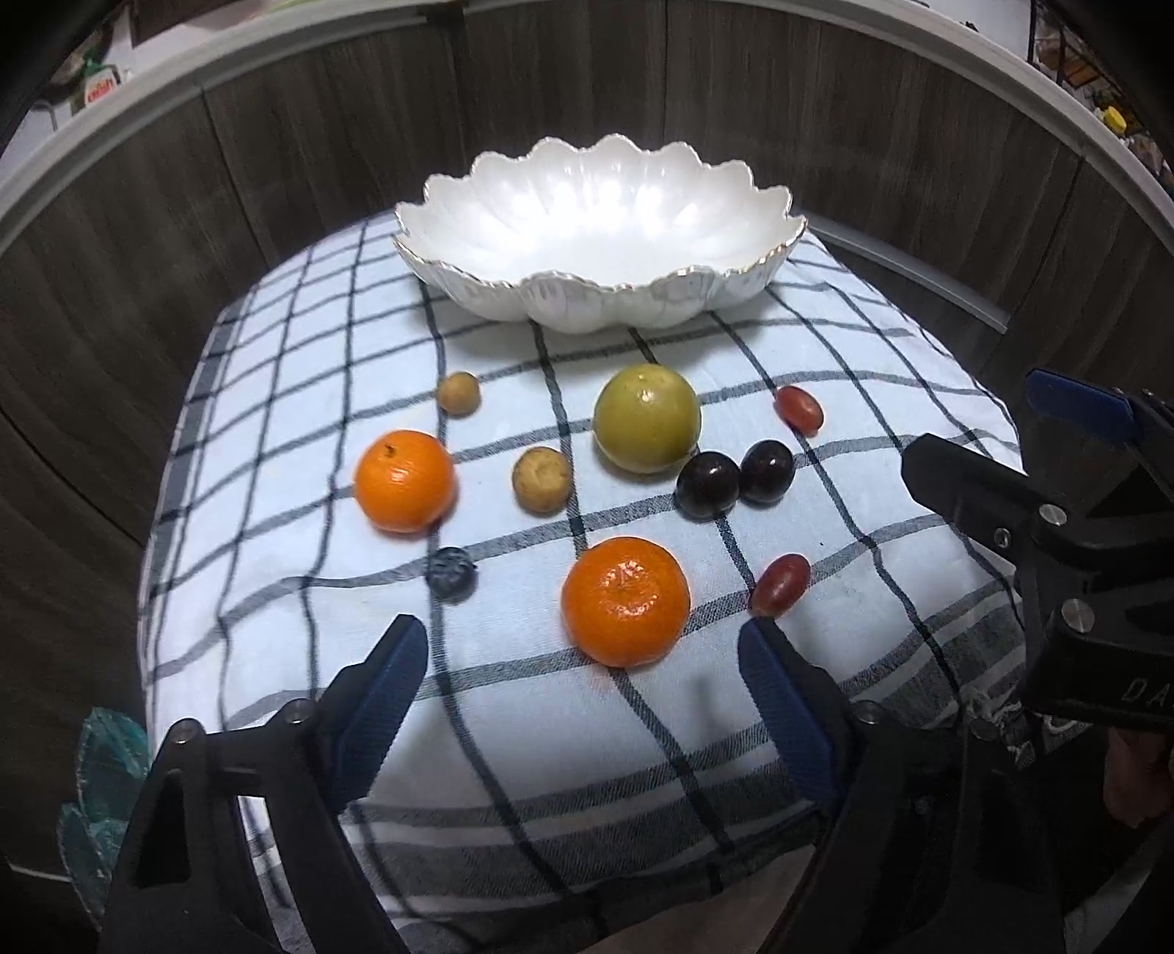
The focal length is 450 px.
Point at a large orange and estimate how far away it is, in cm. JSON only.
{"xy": [625, 594], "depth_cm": 14.1}
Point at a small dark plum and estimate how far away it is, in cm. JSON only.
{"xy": [706, 481], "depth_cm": 17.9}
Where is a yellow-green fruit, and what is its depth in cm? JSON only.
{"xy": [646, 422], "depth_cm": 17.9}
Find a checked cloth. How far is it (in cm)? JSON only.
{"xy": [548, 800], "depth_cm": 13.1}
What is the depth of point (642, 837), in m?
0.12
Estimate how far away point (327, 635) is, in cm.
16.5
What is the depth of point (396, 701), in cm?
8.8
